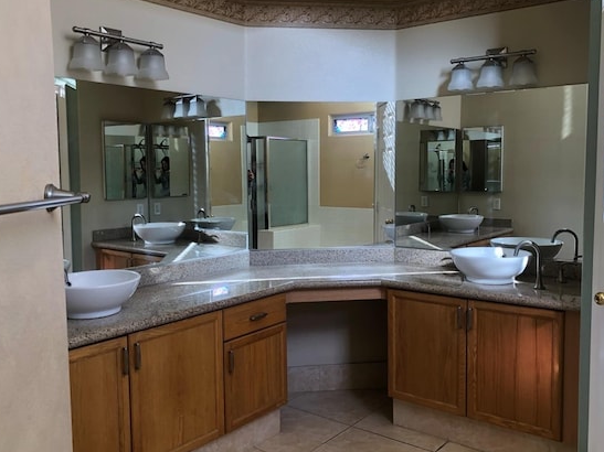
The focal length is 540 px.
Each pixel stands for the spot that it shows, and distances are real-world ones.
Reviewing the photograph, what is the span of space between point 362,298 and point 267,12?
6.07ft

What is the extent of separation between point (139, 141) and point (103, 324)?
1.12m

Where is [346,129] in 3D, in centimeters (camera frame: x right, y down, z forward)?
(29, -63, 351)

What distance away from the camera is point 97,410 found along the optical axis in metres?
2.09

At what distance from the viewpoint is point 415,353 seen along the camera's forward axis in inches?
115

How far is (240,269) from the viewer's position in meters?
3.40

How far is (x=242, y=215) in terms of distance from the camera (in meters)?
3.46

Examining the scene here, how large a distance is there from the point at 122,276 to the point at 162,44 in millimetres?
1285

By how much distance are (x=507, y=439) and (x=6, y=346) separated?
2500 millimetres

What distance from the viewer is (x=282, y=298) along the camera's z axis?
115 inches

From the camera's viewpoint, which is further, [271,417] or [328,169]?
[328,169]

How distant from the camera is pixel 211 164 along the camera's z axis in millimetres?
3286

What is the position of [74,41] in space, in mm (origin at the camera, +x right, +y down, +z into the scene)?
(-1075, -875, 2585)

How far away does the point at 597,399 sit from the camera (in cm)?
210

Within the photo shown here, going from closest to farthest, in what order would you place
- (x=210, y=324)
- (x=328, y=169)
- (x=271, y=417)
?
(x=210, y=324) < (x=271, y=417) < (x=328, y=169)

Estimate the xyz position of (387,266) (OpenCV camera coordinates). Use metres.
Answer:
(0.54, 0.25, 3.40)

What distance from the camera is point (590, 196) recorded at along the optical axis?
2.16 metres

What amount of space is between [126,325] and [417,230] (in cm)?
195

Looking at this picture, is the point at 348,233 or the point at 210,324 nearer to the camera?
the point at 210,324

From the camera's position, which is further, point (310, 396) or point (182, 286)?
point (310, 396)

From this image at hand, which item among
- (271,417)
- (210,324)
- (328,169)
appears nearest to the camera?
(210,324)

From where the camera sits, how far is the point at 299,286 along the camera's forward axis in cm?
295

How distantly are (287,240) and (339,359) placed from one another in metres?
0.90
